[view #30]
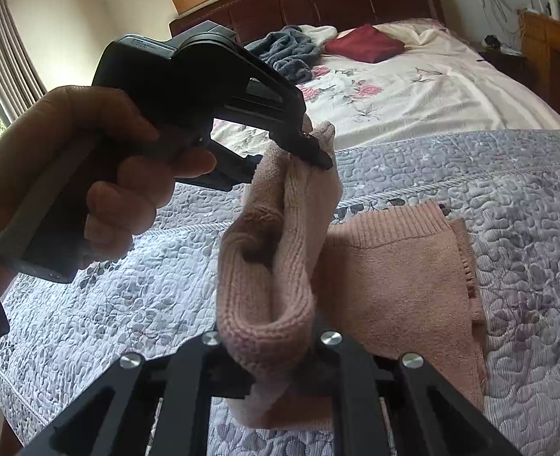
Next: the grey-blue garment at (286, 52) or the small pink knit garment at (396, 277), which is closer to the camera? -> the small pink knit garment
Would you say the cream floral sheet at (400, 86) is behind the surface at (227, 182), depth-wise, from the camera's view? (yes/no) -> yes
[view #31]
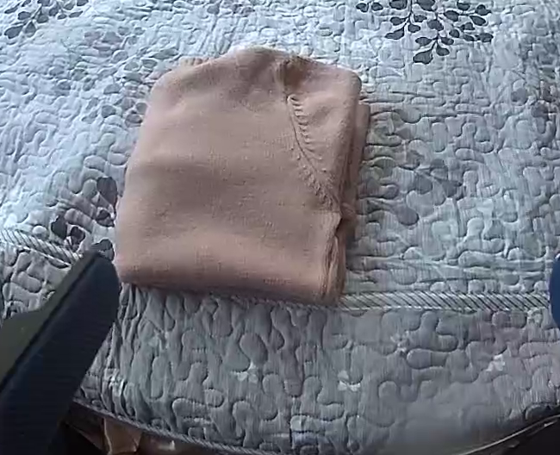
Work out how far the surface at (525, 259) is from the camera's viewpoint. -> 47.2 cm
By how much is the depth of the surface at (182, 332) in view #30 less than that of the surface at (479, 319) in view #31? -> 12.2 cm
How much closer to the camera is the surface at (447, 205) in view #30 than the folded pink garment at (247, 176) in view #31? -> 16.5 cm
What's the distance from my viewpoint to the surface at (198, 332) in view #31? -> 48.1 cm
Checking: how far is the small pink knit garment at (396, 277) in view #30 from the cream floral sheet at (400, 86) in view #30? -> 65.1 cm
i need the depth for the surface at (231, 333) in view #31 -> 47.9 cm
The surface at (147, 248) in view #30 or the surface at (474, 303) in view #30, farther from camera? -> the surface at (147, 248) in view #30
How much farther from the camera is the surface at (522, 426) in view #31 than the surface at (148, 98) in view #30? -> 29.2 cm
